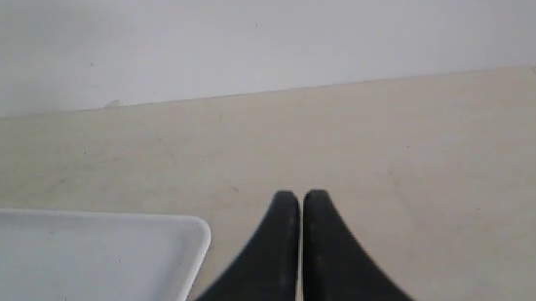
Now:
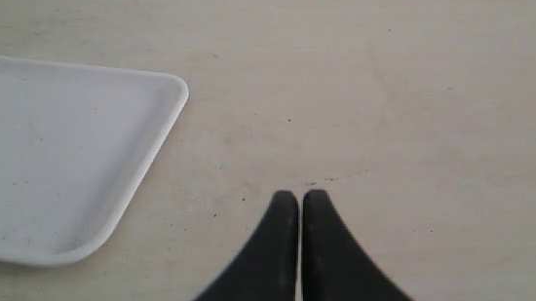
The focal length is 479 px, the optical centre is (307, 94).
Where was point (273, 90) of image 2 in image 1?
hidden
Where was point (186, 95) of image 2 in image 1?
[209, 238]
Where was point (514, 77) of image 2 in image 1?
out of view
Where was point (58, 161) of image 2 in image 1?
out of view
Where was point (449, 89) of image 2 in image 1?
[478, 209]
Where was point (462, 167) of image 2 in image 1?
out of view
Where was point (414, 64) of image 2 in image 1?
[438, 183]
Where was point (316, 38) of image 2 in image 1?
[335, 161]
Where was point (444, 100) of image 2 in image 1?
[474, 223]
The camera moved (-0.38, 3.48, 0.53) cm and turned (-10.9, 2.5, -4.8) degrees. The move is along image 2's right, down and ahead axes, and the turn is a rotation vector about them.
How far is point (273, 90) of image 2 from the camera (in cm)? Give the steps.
In image 1: hidden, so can't triangulate
Depth by eye ≈ 43.3 cm
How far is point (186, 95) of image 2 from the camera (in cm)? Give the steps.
In image 1: (209, 238)
Lens distortion: small
Without the rotation = (209, 238) rotated by (10.9, -2.5, 4.8) degrees = (183, 135)
Disparity in y = 135 - 95 = 40 px
Pixels from centre = 135 - 94 = 41 px
Depth = (focal length × move down - pixels from centre × move ahead) / disparity = (479 × 3.48 - 41 × 0.53) / 40 = (1666.92 - 21.73) / 40 = 1645.19 / 40 = 41.1 cm
